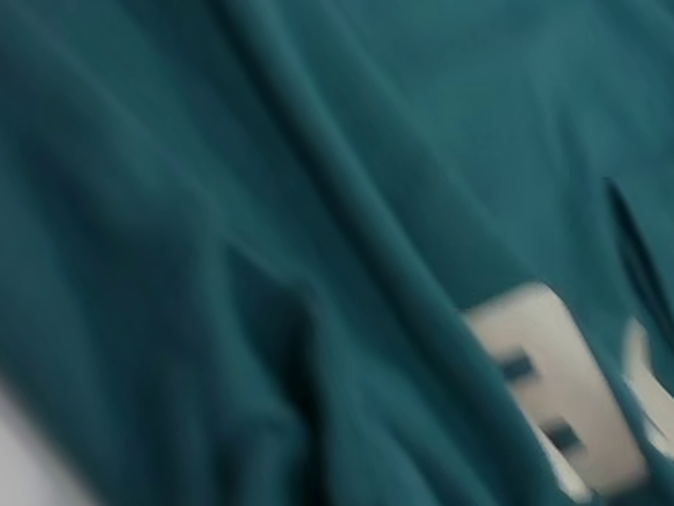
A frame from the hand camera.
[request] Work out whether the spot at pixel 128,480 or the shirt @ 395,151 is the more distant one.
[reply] shirt @ 395,151
